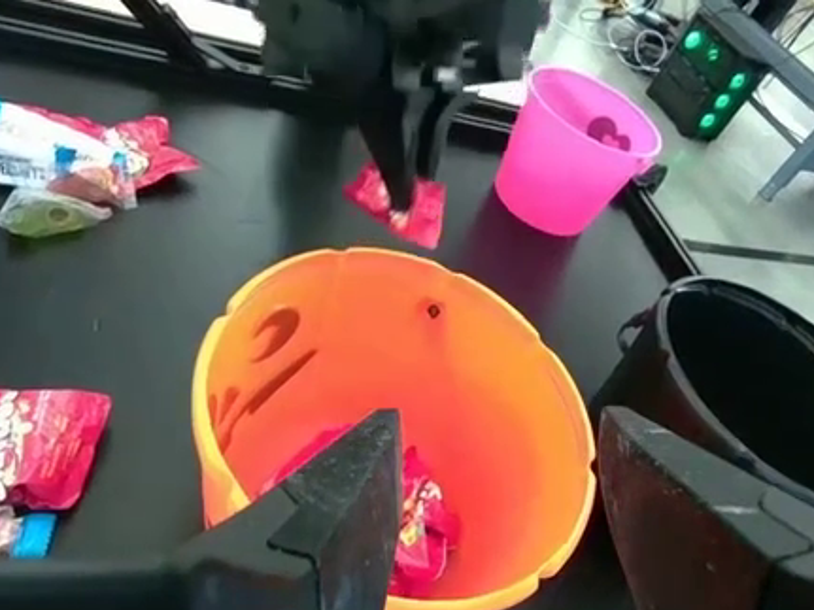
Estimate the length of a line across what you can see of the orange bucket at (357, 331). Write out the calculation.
Real size ≈ 16.8 cm
Edges: (223, 318), (565, 560)
Size in the image = √((565 - 223)² + (560 - 318)²) = 419 px
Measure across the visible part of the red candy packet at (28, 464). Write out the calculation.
Real size ≈ 5.8 cm
Edges: (18, 507), (47, 389)
Size in the image = √((47 - 18)² + (507 - 389)²) = 122 px
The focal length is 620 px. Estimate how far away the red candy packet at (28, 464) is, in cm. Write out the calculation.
Distance = focal length · real size / size in the image = 620 · 5.8 / 122 = 29.5 cm
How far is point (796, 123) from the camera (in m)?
3.36
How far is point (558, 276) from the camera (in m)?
0.60
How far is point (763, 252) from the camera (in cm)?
280.6
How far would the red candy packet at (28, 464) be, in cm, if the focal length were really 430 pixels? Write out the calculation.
Distance = focal length · real size / size in the image = 430 · 5.8 / 122 = 20.4 cm
